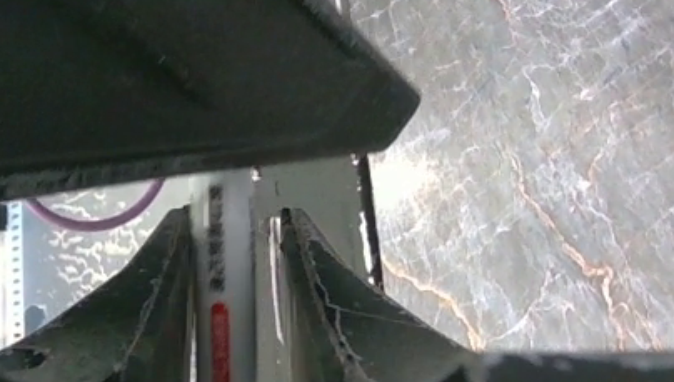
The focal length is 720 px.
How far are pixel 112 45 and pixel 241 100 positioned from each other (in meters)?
0.02

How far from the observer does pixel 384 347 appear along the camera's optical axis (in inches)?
3.16

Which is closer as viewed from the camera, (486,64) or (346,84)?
(346,84)

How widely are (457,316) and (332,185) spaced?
9.8 cm

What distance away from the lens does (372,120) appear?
12.2 cm

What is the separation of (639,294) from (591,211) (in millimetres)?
34

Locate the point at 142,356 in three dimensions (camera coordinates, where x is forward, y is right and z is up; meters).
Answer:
(0.074, -0.020, -0.017)

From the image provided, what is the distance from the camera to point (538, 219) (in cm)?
30.7

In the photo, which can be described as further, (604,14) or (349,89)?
(604,14)

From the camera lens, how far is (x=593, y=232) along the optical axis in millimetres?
291

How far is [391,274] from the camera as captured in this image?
0.36 meters

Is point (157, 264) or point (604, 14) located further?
point (604, 14)

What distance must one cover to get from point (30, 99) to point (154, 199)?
406 millimetres

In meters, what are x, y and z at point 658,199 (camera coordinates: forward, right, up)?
(0.274, 0.113, -0.002)

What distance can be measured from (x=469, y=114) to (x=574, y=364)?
0.30 meters

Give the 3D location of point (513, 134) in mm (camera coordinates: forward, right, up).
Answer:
(316, 73, 25)

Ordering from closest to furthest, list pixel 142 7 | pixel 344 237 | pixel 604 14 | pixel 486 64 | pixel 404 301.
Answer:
pixel 142 7 < pixel 604 14 < pixel 486 64 < pixel 404 301 < pixel 344 237

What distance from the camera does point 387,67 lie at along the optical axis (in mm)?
121

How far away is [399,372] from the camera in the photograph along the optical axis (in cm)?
7.2

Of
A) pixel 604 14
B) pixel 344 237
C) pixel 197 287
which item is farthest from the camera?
pixel 344 237

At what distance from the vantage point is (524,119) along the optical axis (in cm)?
31.2

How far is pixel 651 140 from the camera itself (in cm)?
27.6
